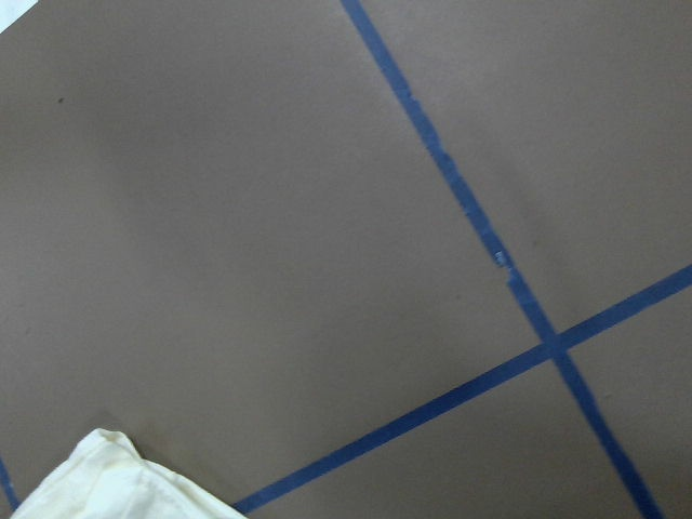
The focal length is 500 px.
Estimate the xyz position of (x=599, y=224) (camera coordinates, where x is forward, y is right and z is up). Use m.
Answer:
(0.294, 0.148, 0.020)

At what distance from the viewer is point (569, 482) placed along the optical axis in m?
0.289

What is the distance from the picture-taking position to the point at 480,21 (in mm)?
315

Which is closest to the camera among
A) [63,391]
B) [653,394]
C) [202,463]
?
[653,394]

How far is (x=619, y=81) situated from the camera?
0.972 ft

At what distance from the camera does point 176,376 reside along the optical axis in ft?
1.136

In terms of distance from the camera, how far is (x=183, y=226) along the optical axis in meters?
0.351

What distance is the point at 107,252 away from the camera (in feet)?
1.193

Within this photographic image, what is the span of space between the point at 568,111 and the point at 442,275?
0.406 ft

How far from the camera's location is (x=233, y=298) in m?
0.340

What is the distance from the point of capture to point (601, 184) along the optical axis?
29.5cm

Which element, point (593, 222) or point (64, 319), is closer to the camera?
point (593, 222)

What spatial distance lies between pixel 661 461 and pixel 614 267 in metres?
0.112

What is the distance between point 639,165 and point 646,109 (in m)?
0.034

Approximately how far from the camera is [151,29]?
14.39 inches

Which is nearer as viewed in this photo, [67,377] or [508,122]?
[508,122]

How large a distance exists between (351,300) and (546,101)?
0.171m

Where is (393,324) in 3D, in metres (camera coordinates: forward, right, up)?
(0.316, 0.029, -0.042)

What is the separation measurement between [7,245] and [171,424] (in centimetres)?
19.1

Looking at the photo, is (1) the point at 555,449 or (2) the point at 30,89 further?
(2) the point at 30,89

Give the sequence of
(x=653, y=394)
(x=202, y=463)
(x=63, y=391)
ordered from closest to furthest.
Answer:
(x=653, y=394) < (x=202, y=463) < (x=63, y=391)

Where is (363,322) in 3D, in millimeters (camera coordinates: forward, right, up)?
(320, 11, -42)

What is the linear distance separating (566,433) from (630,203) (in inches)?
5.48
